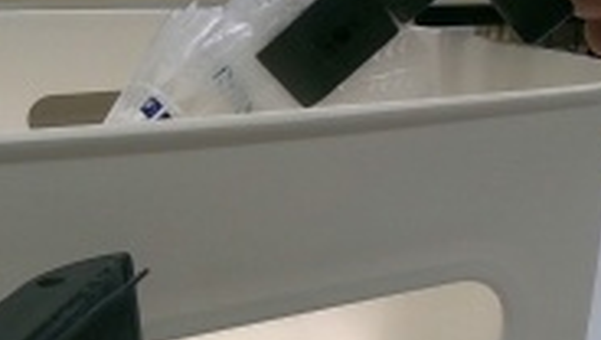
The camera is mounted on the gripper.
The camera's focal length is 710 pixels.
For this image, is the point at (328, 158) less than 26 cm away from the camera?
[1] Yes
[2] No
[1] Yes
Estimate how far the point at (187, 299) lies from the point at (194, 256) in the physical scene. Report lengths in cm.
0.7 cm
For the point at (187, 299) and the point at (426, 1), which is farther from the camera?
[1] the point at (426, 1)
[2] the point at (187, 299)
[1] the point at (426, 1)
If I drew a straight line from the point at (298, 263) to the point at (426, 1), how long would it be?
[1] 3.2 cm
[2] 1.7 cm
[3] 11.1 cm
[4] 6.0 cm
[3] 11.1 cm
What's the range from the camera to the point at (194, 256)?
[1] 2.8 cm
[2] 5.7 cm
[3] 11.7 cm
[3] 11.7 cm
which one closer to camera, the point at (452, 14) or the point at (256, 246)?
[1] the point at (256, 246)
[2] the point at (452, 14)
[1] the point at (256, 246)
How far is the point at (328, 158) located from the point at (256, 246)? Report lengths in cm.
1.9 cm
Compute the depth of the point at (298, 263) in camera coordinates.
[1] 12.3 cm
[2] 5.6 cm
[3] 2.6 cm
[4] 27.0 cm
[1] 12.3 cm
